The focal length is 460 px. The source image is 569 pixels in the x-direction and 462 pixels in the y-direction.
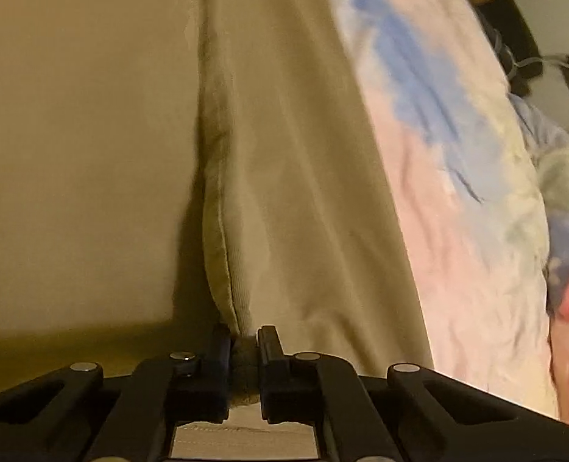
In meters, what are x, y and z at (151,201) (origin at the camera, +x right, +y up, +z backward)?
(-0.056, 0.013, -0.188)

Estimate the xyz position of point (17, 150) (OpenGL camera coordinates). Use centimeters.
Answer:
(-9.9, 3.1, -14.9)

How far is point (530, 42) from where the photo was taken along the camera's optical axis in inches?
60.38

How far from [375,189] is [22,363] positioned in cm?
20.7

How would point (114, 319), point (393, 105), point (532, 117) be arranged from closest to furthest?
point (114, 319) < point (393, 105) < point (532, 117)

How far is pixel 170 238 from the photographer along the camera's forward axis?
0.191m

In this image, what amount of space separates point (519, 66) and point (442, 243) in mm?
1470

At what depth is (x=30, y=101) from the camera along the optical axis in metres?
0.156

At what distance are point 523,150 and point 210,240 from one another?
3.227 feet

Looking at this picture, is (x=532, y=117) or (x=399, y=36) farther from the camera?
(x=532, y=117)

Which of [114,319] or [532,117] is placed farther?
[532,117]

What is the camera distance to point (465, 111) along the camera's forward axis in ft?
2.173

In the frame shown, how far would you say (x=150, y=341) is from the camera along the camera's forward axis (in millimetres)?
170

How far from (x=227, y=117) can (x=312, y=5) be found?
0.149 m

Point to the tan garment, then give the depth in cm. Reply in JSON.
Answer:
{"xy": [45, 95], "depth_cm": 16.2}

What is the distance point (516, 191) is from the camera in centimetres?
77.9

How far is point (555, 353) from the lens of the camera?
34.02 inches

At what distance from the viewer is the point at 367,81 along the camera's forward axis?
0.434m
